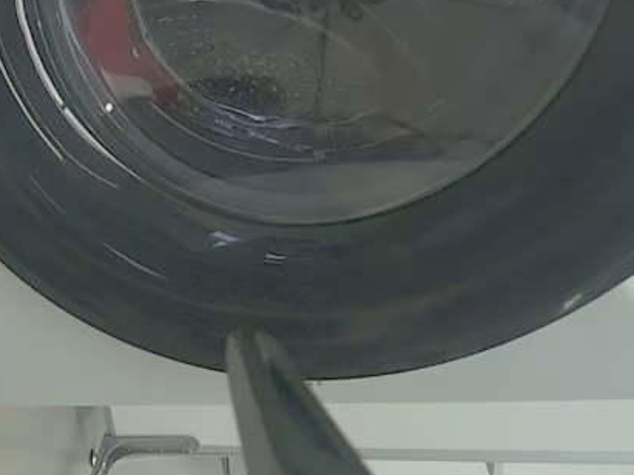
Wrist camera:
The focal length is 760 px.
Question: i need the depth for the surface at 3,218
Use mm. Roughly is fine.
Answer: The camera is 407 mm from the surface at 3,218.

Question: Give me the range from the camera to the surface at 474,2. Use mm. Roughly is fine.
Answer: Around 451 mm.

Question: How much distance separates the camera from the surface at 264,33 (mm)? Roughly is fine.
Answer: Maybe 467 mm.

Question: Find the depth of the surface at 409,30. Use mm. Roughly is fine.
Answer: It's 462 mm away.

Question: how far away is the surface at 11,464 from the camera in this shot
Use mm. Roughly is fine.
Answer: That's 1139 mm.

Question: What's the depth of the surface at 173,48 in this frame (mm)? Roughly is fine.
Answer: I'd say 468 mm.

